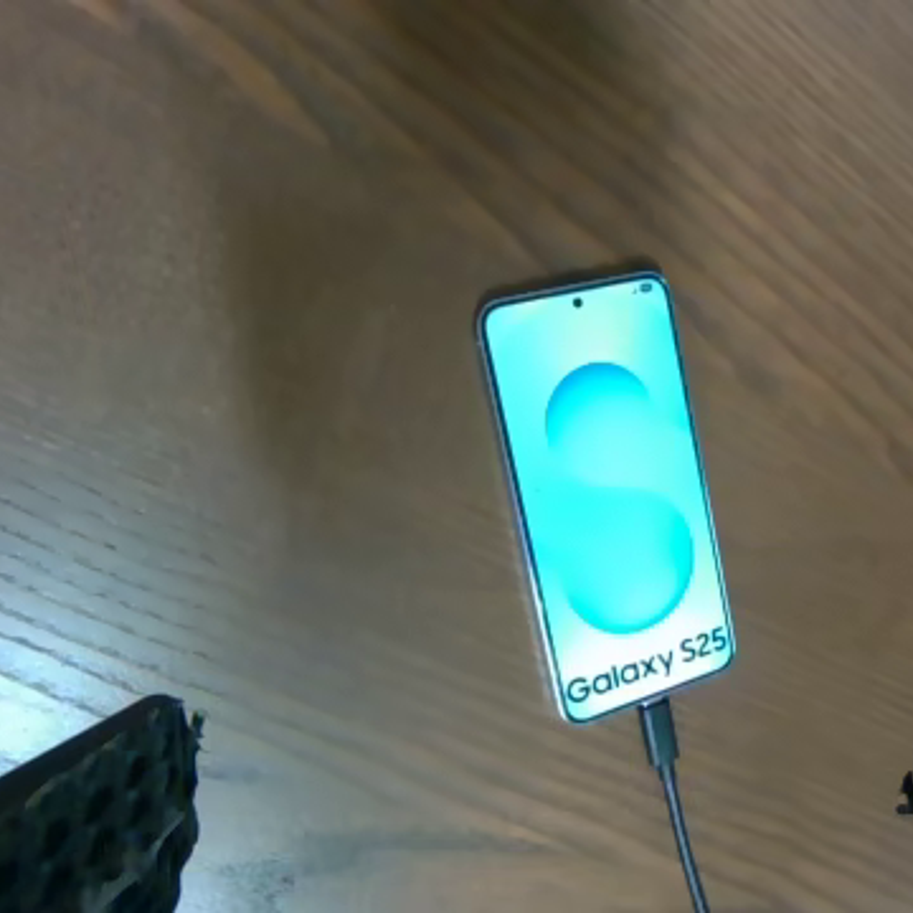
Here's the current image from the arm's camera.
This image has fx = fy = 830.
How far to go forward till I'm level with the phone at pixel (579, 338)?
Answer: 19.1 cm more.
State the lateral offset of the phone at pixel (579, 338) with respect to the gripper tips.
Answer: 0.9 cm to the right.
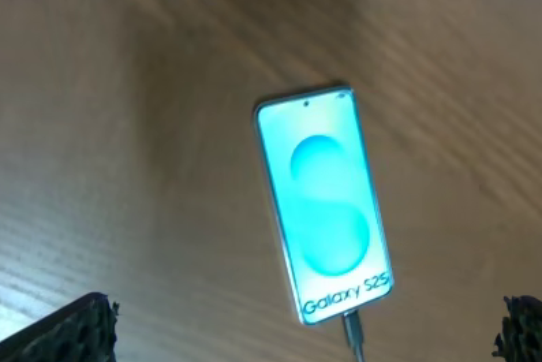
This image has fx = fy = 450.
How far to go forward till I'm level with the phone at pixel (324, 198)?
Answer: 17.7 cm more.
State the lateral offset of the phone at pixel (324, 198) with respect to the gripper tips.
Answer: 1.1 cm to the right.
